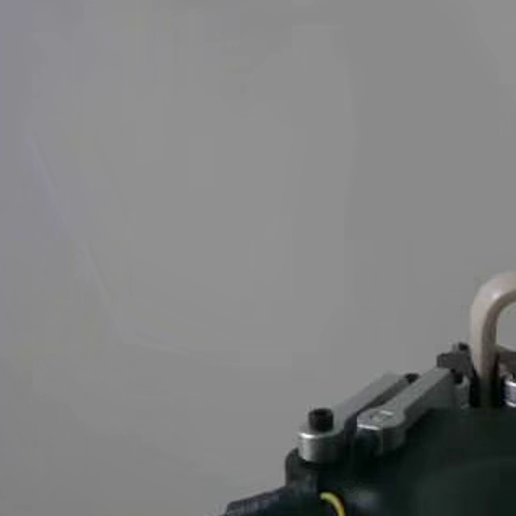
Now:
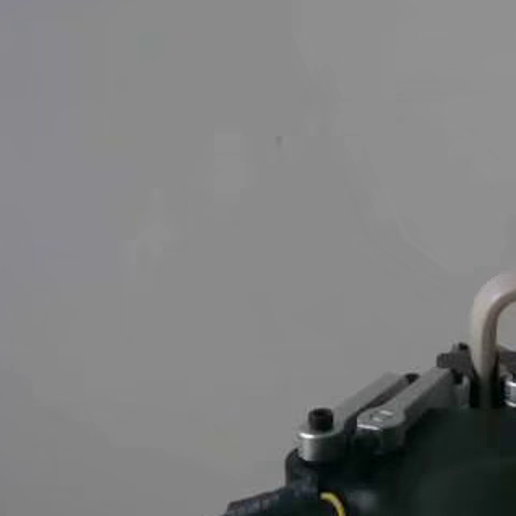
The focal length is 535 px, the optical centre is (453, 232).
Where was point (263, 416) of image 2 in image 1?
[360, 322]
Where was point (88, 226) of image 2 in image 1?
[204, 143]
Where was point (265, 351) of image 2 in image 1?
[363, 261]
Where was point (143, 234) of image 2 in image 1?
[253, 151]
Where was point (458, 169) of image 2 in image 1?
out of view
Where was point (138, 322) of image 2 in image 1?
[248, 232]
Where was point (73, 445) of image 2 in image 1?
[191, 343]
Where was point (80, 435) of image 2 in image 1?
[196, 334]
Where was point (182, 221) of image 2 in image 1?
[289, 139]
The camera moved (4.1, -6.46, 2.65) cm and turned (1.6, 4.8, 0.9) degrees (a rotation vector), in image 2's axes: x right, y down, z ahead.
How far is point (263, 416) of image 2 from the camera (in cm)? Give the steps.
Same point in image 1: (360, 322)
Lens distortion: small
With the camera's turn undone = (360, 322) rotated by (-1.6, -4.8, -0.9) degrees = (314, 341)
Shift in y = 341 - 416 = -75 px
Pixels from centre = 341 - 232 = 109 px
Depth = (focal length × move down - pixels from centre × move ahead) / shift = (535 × (-6.46) - 109 × 2.65) / (-75) = (-3456.1 - 288.85) / (-75) = -3744.95 / (-75) = 49.9 cm
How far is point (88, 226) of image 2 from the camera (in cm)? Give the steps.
Same point in image 1: (204, 143)
Lens distortion: small
With the camera's turn undone = (204, 143) rotated by (-1.6, -4.8, -0.9) degrees = (147, 159)
Shift in y = 159 - 226 = -67 px
Pixels from centre = 159 - 232 = -73 px
Depth = (focal length × move down - pixels from centre × move ahead) / shift = (535 × (-6.46) - (-73) × 2.65) / (-67) = (-3456.1 - (-193.45)) / (-67) = -3262.65 / (-67) = 48.7 cm
